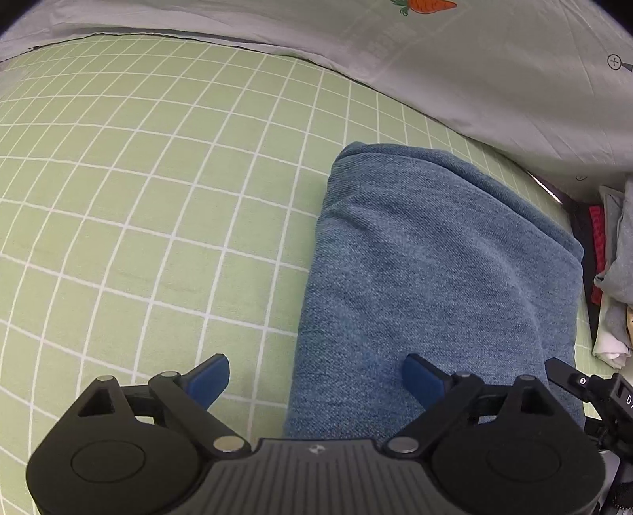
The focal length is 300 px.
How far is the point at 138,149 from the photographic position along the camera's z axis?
20.1 cm

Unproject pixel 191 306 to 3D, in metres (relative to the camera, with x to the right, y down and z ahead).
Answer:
(-0.082, 0.013, 0.184)

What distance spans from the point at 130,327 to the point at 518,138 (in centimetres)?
50.0

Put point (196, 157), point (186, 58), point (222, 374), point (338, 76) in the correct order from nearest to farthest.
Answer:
point (222, 374), point (196, 157), point (186, 58), point (338, 76)

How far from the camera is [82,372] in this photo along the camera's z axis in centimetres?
14.3

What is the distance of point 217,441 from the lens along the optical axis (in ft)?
0.197

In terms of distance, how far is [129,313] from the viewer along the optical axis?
0.548ft

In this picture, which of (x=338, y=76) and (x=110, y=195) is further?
(x=338, y=76)

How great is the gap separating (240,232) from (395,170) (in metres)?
0.119

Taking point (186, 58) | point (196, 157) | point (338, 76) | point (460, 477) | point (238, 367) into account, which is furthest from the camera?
point (338, 76)

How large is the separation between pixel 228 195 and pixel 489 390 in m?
0.212

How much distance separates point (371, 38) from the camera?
255 mm

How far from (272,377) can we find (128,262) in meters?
0.128

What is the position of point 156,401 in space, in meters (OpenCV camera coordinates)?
(-0.051, 0.037, 0.080)

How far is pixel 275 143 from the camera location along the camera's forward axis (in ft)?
0.812

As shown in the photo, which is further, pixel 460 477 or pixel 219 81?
pixel 219 81

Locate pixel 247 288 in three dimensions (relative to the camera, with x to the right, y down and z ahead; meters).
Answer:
(-0.047, 0.001, 0.200)

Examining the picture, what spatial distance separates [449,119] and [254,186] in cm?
30.0

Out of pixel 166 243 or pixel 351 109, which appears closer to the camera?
pixel 166 243

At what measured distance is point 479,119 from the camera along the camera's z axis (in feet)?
1.044

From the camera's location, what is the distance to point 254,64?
278mm

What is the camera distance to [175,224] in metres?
0.195

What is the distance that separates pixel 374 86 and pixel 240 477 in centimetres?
41.3
